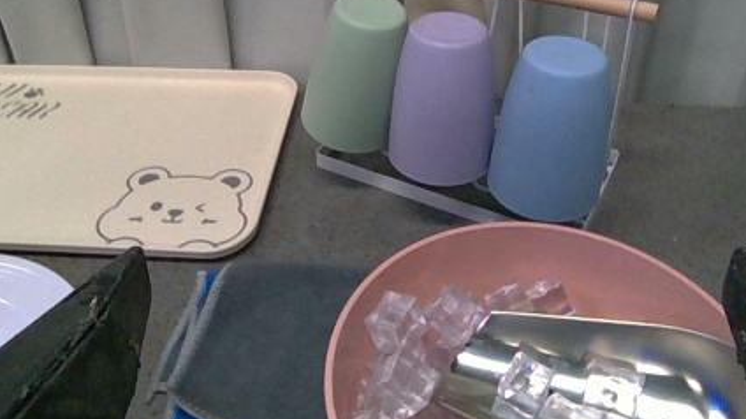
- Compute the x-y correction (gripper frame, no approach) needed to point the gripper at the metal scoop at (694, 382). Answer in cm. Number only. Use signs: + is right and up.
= 13.6, -18.7
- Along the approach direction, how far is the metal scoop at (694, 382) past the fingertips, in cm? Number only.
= 12.9
